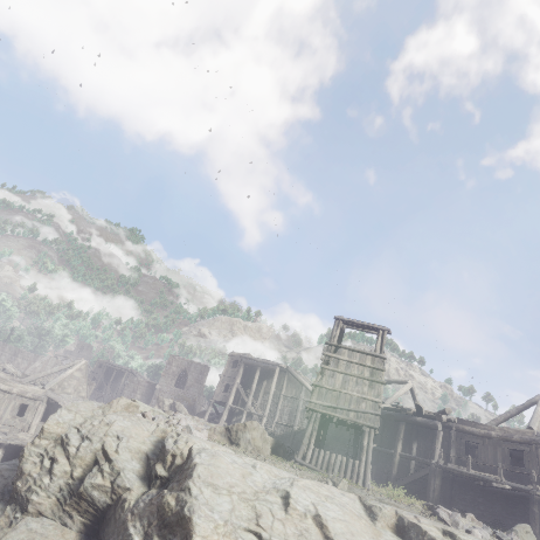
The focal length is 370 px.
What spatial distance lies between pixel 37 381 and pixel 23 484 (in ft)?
80.6

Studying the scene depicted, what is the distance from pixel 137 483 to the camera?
12795mm

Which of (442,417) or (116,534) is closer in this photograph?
(116,534)

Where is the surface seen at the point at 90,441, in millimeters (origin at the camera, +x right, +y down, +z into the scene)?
(-6818, 6642, 14226)

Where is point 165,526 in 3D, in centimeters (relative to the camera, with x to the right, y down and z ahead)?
(-296, 737, 1055)

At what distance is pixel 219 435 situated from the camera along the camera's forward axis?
1871 centimetres

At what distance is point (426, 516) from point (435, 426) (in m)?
9.33

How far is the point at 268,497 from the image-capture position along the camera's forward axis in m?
11.8

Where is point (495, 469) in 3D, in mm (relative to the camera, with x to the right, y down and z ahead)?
(13127, 11804, 21526)

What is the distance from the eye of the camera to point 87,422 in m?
15.4

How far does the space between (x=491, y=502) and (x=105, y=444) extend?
20.9 metres

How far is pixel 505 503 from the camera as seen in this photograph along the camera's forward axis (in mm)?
20433

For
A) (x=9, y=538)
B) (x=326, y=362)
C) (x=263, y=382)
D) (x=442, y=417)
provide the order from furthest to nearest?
(x=263, y=382)
(x=442, y=417)
(x=326, y=362)
(x=9, y=538)

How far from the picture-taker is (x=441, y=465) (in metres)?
21.3

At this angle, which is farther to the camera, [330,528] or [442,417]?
[442,417]

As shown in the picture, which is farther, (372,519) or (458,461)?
(458,461)

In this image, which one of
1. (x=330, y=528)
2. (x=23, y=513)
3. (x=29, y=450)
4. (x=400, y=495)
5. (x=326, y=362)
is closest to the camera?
(x=330, y=528)

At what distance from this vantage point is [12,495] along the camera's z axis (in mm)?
13880

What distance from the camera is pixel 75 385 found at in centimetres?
3255

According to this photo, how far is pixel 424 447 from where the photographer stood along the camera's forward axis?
80.3 feet

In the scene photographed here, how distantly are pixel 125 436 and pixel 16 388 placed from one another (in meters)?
19.1

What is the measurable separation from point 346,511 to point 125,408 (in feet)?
33.8

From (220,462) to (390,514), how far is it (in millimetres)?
6320
